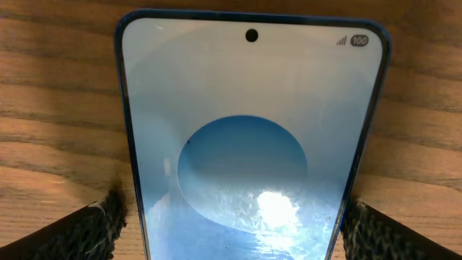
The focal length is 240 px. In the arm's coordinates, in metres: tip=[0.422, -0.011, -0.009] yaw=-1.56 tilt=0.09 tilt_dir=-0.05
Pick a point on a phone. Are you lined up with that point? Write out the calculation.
Phone: at (250, 86)
Going straight down, the gripper lands at: (230, 213)
Error right in the image ≈ 0.007 m
Error up in the image ≈ 0.053 m
Image right, in the arm's axes = (cos(yaw), sin(yaw)) = (cos(-1.56), sin(-1.56)) = (0.011, -1.000)
Image up, in the arm's axes = (-sin(yaw), cos(yaw)) = (1.000, 0.011)
Move = error right · image right + error up · image up = 0.007 · (0.011, -1.000) + 0.053 · (1.000, 0.011) = (0.053, -0.006) m
Goal = tip + move = (0.422, -0.011) + (0.053, -0.006) = (0.475, -0.017) m
Distance to move = √(0.053² + (-0.006)²) = 0.053 m
Lined up (within 0.02 m)? 0.053 ≥ 0.02, so no
